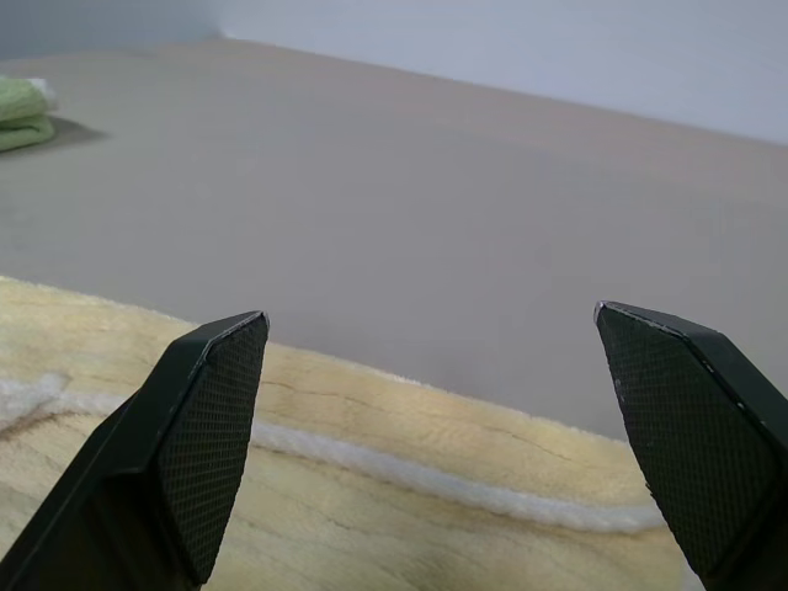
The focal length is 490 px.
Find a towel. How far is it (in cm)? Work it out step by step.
Position in the image: (26, 99)
Edge pixels: (28, 79), (28, 144)
Apparent size = 144 - 79 = 65 px
Physical size: about 4.9 cm
Depth = focal length * physical size / apparent size = 490 * 4.9 / 65 = 36.9 cm
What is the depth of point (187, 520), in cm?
6.4
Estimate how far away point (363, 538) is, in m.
0.142
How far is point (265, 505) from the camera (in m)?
0.150
